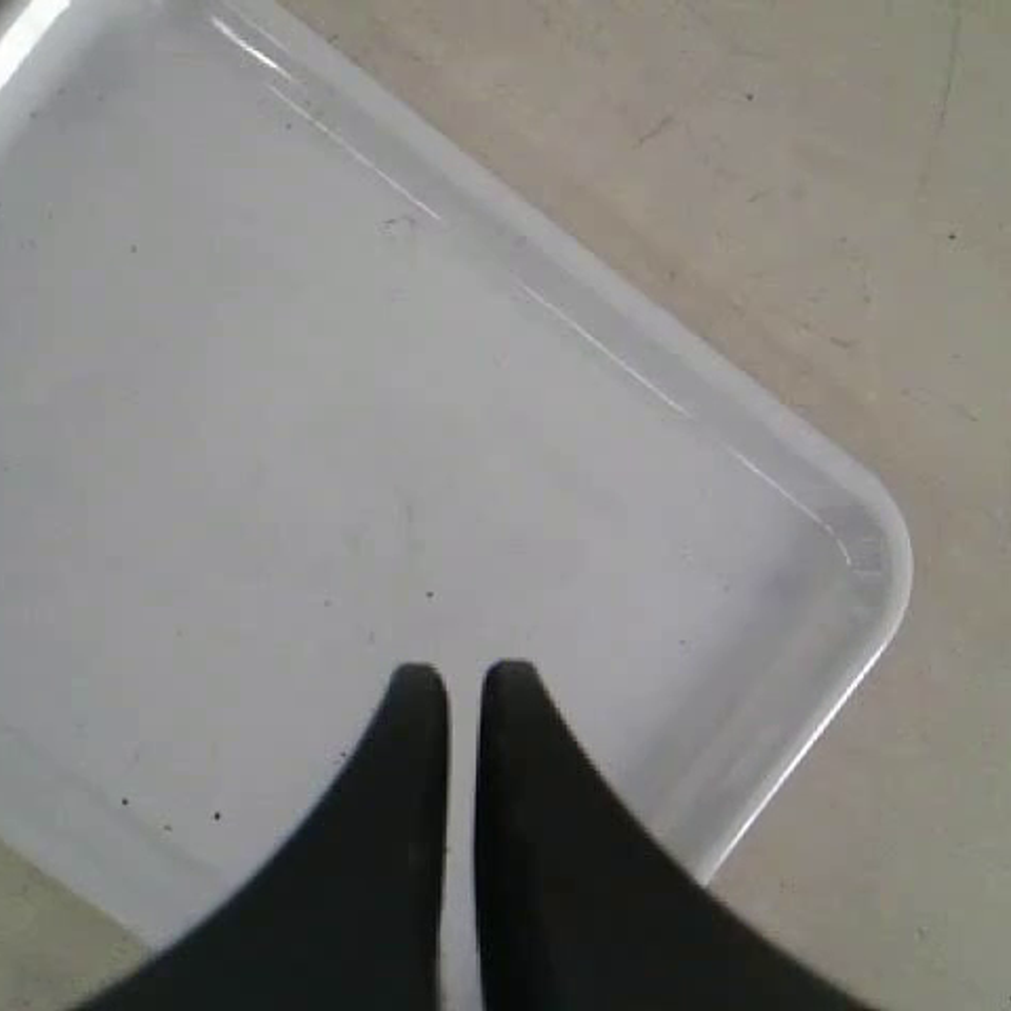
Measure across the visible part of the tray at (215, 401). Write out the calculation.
Actual size ≈ 20.0 cm
Edge pixels: (32, 858), (529, 206)
Apparent size = √((529 - 32)² + (858 - 206)²) = 820 px
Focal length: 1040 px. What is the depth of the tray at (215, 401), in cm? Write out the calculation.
Depth = focal length × actual size / apparent size = 1040 × 20.0 / 820 = 25.4 cm
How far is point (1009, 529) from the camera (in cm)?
26.3
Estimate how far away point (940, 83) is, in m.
0.26
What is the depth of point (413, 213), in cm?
25.4
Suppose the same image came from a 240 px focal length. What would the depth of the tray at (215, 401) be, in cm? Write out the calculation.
Depth = focal length × actual size / apparent size = 240 × 20.0 / 820 = 5.9 cm
